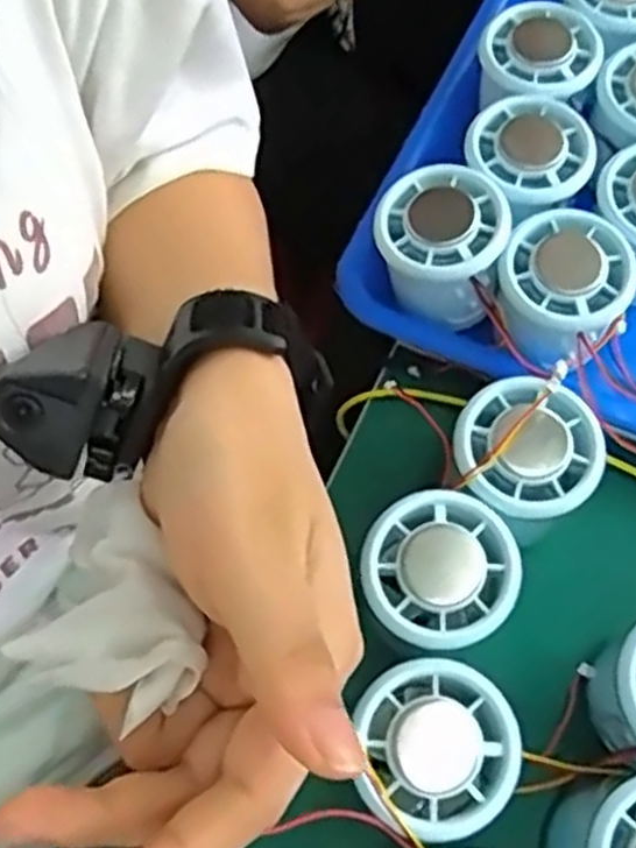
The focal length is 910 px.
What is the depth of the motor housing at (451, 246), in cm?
40.2
